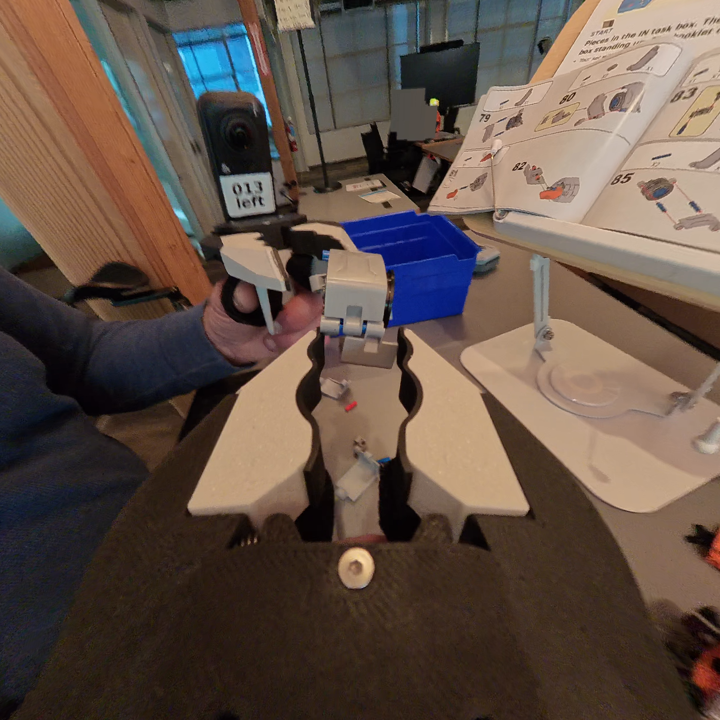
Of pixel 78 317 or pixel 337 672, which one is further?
pixel 78 317

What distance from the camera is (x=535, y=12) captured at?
16.071ft

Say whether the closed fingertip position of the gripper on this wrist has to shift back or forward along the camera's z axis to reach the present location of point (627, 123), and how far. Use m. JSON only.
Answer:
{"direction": "forward", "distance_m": 0.056}

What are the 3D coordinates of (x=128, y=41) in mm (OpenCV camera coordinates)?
(-2512, -3456, 3277)

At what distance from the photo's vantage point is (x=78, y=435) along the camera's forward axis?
240 mm

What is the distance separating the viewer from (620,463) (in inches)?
10.23

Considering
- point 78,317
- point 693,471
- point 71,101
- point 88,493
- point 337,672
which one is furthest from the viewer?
point 71,101

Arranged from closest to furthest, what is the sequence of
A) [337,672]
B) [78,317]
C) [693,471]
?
[337,672]
[693,471]
[78,317]

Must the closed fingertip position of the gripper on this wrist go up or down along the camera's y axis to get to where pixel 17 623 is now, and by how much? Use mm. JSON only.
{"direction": "down", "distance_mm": 161}

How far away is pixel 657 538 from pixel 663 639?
0.065 m

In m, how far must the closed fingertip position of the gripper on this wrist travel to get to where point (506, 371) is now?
0.268

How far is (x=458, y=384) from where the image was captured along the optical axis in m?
0.097

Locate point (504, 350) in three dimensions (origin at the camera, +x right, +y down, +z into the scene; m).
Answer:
(0.183, -0.012, 0.383)

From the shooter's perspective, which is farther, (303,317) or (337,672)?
(303,317)

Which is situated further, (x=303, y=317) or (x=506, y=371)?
(x=506, y=371)

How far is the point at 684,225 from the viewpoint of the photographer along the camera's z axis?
0.178 metres

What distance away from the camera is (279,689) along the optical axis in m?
0.038

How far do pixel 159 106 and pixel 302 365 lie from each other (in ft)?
17.350

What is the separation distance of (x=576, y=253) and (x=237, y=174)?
26.2 centimetres

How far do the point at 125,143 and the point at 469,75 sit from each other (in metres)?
6.172

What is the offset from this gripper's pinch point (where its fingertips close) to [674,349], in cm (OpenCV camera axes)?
(36.3, 0.2, 19.7)

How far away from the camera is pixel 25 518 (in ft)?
0.602

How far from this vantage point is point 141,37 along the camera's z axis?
3.482 m

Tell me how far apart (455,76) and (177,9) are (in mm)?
4044

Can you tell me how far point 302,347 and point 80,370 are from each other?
0.342m

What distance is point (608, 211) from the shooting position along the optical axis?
208 mm

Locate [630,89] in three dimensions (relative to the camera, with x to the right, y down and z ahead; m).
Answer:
(0.186, -0.186, 0.207)
